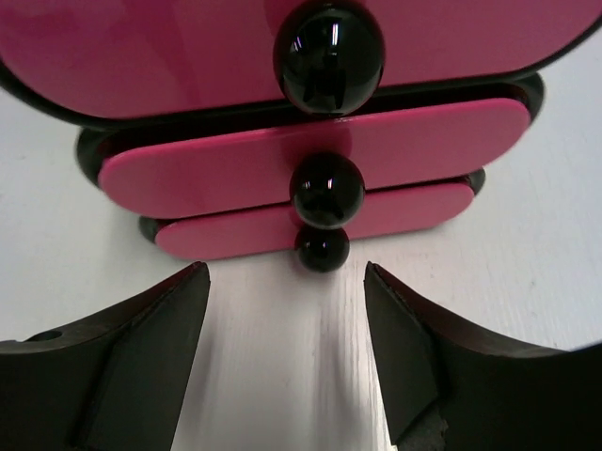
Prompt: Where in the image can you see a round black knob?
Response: (326, 191)

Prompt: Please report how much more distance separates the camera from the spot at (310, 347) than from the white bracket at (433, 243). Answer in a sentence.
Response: I can't find the white bracket in this picture.

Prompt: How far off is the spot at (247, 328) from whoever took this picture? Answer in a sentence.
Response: In this image, the depth of the spot at (247, 328) is roughly 218mm.

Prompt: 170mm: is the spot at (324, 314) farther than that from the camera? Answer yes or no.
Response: yes

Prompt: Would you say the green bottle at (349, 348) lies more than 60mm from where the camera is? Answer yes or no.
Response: I can't tell, because I don't see any green bottle.

